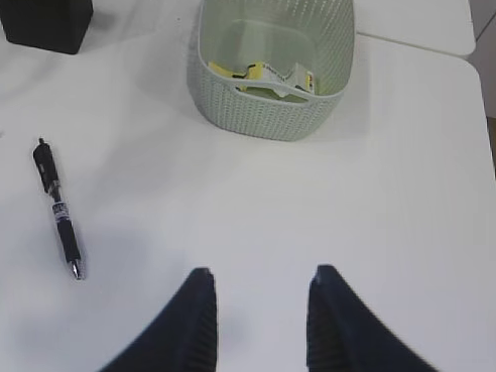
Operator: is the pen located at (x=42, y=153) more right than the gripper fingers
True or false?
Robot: false
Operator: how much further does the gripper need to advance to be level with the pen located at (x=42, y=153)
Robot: 334 millimetres
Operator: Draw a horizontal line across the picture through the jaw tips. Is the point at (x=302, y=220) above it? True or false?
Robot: true
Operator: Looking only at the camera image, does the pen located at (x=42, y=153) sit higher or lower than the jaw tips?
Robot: higher
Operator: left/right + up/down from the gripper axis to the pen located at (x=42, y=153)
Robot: left: 195 millimetres, down: 97 millimetres
